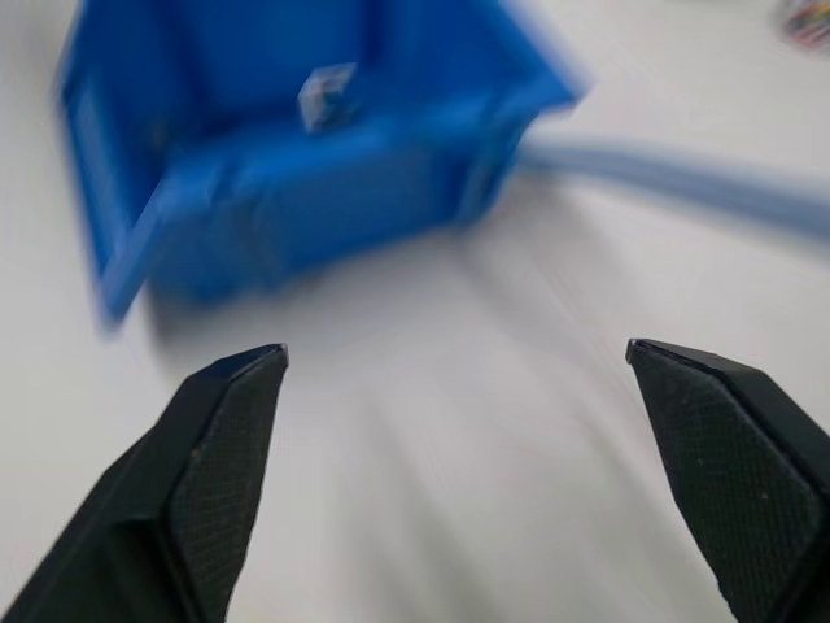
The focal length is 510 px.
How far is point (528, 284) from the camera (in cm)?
23.5
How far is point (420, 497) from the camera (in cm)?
18.0
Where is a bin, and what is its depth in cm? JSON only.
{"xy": [214, 200], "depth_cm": 14.7}
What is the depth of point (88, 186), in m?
0.194
